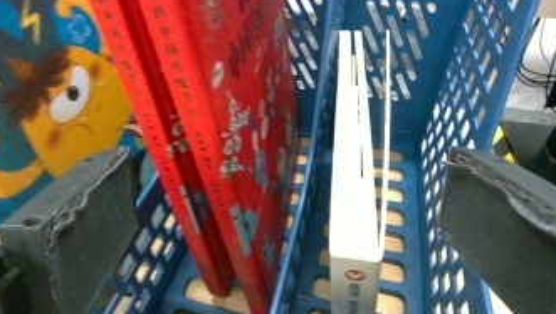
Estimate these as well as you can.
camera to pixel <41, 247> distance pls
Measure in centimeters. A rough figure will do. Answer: It's about 6 cm away.
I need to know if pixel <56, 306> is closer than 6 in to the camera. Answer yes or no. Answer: yes
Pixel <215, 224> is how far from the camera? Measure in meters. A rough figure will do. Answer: Depth: 0.21 m.
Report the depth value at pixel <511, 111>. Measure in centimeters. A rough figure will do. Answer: Looks like 139 cm.
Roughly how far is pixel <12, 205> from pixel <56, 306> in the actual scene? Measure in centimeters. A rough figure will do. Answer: 14 cm or so.
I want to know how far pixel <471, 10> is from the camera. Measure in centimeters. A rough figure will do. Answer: Roughly 24 cm from the viewpoint.
